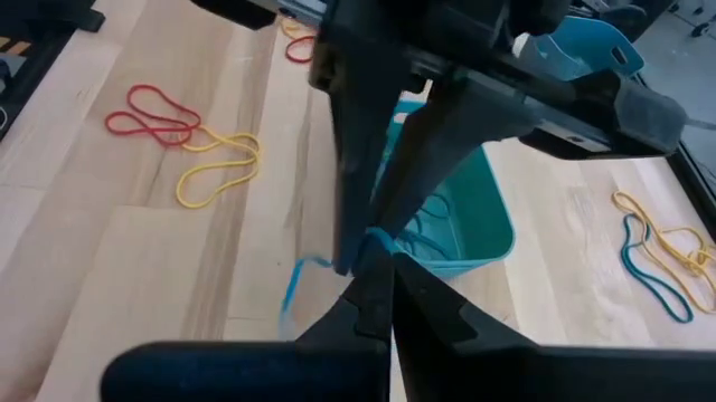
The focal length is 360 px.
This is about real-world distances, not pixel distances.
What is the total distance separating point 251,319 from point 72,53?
0.301m

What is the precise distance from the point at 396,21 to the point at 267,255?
0.693ft

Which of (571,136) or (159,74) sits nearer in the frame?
(571,136)

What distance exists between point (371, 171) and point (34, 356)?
0.786 feet

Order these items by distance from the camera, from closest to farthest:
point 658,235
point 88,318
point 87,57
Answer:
point 88,318 < point 87,57 < point 658,235

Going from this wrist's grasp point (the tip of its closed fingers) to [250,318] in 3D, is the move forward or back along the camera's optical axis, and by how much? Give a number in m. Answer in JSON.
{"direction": "forward", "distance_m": 0.146}

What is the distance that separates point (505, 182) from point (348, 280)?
214 millimetres

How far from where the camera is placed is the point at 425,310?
0.070 m

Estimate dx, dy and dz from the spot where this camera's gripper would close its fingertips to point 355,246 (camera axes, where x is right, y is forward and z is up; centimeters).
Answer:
(-1.2, 1.8, 0.4)

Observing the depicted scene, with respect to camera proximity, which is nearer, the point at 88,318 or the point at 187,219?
the point at 88,318

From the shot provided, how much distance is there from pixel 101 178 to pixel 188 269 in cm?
10.3

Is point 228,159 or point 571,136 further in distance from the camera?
point 228,159

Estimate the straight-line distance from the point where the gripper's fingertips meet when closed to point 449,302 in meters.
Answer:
0.037

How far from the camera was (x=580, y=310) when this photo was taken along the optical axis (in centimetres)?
33.0

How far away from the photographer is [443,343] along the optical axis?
0.200 ft

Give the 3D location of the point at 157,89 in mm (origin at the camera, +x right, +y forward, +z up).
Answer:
(-187, 335, 107)

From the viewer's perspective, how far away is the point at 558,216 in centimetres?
38.6

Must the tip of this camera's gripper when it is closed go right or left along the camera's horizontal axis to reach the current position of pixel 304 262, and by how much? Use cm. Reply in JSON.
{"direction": "left", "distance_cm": 5.2}

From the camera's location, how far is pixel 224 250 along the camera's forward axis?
0.902 feet

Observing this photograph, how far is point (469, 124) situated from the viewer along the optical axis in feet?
0.389

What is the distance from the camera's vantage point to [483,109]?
0.379 feet

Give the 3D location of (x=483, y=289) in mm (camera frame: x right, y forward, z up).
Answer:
(110, 315, -74)

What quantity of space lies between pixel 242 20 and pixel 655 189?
0.524 m

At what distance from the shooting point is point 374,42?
0.109 metres

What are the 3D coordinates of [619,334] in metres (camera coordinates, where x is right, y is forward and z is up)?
(0.238, 0.328, -0.119)

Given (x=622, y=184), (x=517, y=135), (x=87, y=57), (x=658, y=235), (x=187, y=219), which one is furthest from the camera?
(x=622, y=184)

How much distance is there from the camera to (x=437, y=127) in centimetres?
12.1
